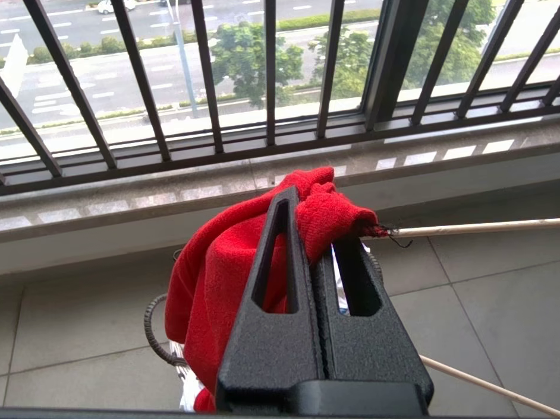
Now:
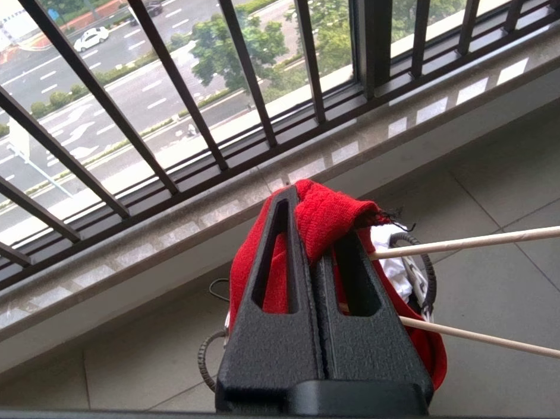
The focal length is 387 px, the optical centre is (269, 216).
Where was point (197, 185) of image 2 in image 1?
[189, 159]
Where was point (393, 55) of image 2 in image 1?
[399, 100]
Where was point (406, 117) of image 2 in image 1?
[396, 157]
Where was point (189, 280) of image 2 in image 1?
[152, 248]
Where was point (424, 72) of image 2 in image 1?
[422, 122]
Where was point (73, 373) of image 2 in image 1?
[8, 306]
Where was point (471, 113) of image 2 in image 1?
[454, 171]
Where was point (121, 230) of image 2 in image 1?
[103, 179]
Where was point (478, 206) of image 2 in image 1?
[436, 257]
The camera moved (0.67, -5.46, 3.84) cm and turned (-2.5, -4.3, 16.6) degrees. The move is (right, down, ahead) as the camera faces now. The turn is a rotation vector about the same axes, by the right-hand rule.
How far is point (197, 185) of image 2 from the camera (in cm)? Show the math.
In image 1: (189, 159)
Lens distortion: small
Without the rotation = (189, 159) rotated by (2.5, 4.3, -16.6) degrees = (203, 164)
Shift in y = 164 - 185 = -21 px
Pixels from centre = 164 - 216 = -52 px
Depth = (focal length × move down - pixels from centre × move ahead) / shift = (387 × (-5.46) - (-52) × 3.84) / (-21) = (-2113.02 - (-199.68)) / (-21) = -1913.34 / (-21) = 91.1 cm
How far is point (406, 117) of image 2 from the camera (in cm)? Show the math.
In image 1: (396, 157)
Lens distortion: small
Without the rotation = (396, 157) rotated by (2.5, 4.3, -16.6) degrees = (404, 99)
Shift in y = 99 - 117 = -18 px
Pixels from centre = 99 - 216 = -117 px
Depth = (focal length × move down - pixels from centre × move ahead) / shift = (387 × (-5.46) - (-117) × 3.84) / (-18) = (-2113.02 - (-449.28)) / (-18) = -1663.74 / (-18) = 92.4 cm
